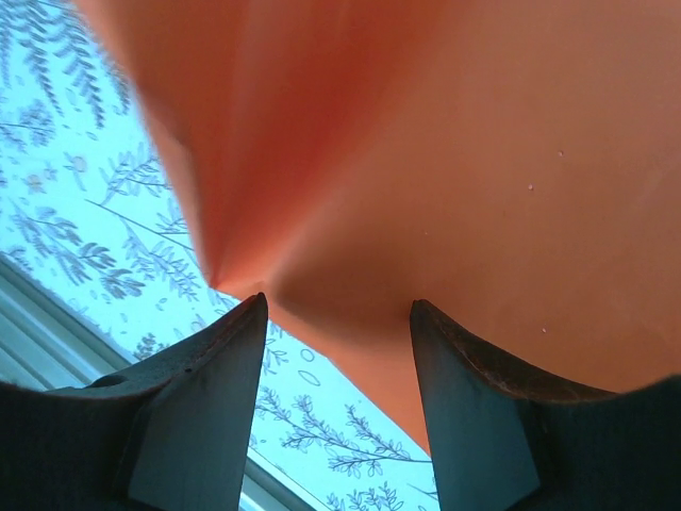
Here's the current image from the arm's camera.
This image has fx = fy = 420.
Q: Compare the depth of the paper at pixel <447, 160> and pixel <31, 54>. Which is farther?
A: pixel <31, 54>
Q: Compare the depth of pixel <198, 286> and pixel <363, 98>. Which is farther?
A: pixel <198, 286>
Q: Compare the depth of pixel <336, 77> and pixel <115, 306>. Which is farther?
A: pixel <115, 306>
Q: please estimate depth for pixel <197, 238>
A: 0.190 metres
